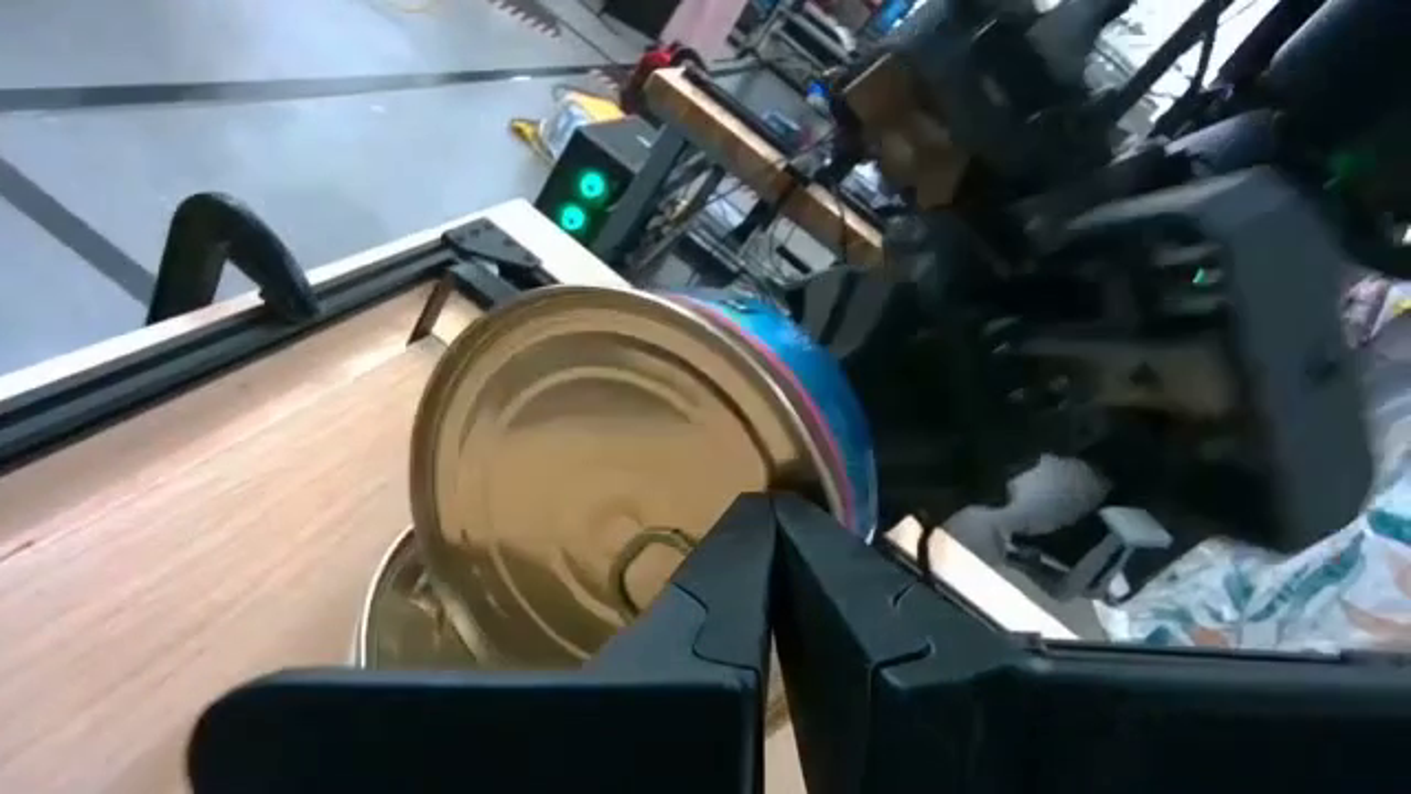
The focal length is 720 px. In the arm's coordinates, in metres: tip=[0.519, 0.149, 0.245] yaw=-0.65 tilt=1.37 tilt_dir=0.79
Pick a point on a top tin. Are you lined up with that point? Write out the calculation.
Top tin: at (629, 497)
Spot straight below the gripper: below the image
Error right in the image ≈ -0.017 m
Error up in the image ≈ 0.014 m
Image right, in the arm's axes = (cos(yaw), sin(yaw)) = (cos(-0.65), sin(-0.65)) = (0.796, -0.605)
Image up, in the arm's axes = (-sin(yaw), cos(yaw)) = (0.605, 0.796)
Move = error right * image right + error up * image up = -0.017 * (0.796, -0.605) + 0.014 * (0.605, 0.796) = (-0.005, 0.021) m
Goal = tip + move = (0.519, 0.149) + (-0.005, 0.021) = (0.514, 0.170) m
Length of the move = sqrt((-0.005)^2 + 0.021^2) = 0.022 m
Lined up (within 0.02 m)? 0.022 >= 0.02, so no
